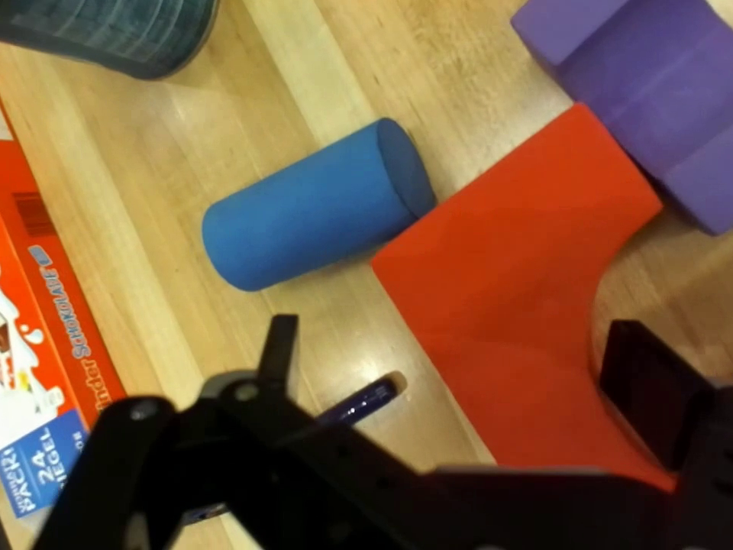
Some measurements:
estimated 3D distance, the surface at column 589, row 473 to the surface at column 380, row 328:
5.0 in
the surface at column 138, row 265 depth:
10.4 in
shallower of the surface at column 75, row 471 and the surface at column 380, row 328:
The surface at column 75, row 471
